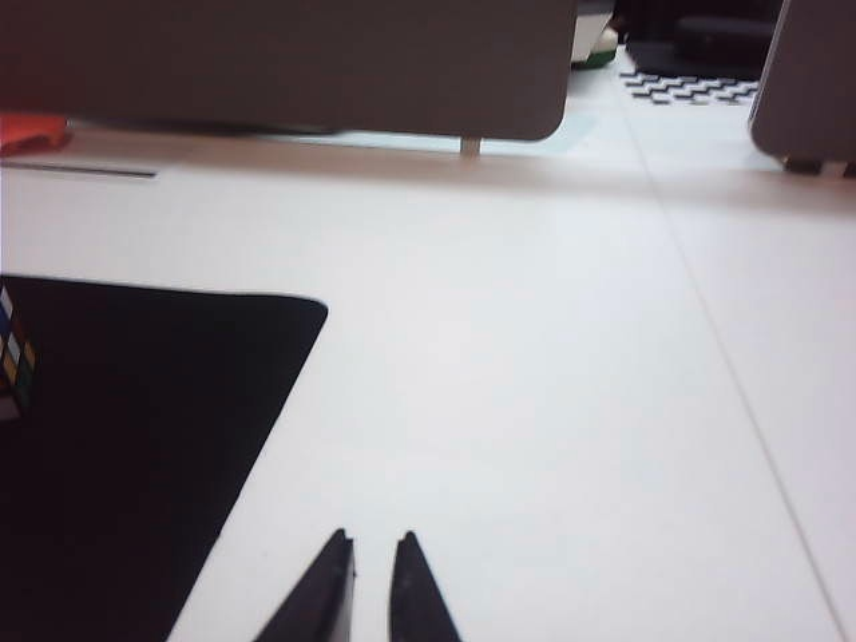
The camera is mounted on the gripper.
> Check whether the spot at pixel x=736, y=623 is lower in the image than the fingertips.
Yes.
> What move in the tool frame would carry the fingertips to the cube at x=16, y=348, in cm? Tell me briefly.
The gripper should go 23.0cm left, 11.1cm down and 21.6cm forward.
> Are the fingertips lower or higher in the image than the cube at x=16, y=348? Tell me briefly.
The fingertips are lower in the image.
